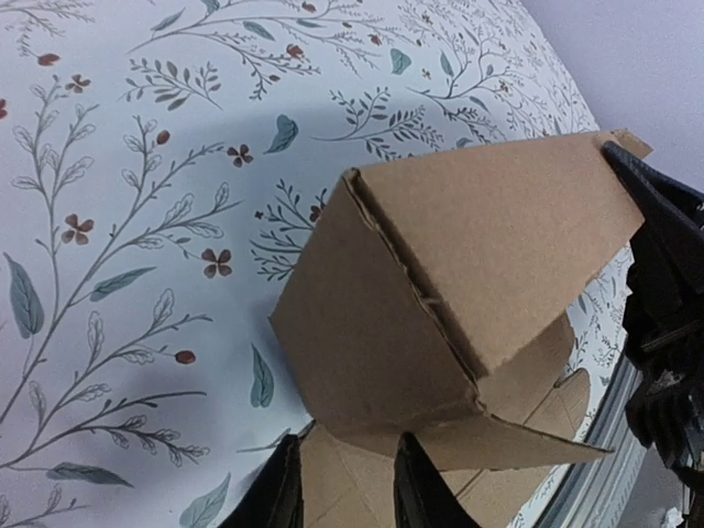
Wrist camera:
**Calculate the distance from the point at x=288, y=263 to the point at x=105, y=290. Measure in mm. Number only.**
82

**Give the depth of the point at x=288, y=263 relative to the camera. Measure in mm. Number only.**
171

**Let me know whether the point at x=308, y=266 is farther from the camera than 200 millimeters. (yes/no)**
No.

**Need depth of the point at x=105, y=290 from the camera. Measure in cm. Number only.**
13

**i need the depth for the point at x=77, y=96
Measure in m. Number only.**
0.13

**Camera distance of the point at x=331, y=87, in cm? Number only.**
21

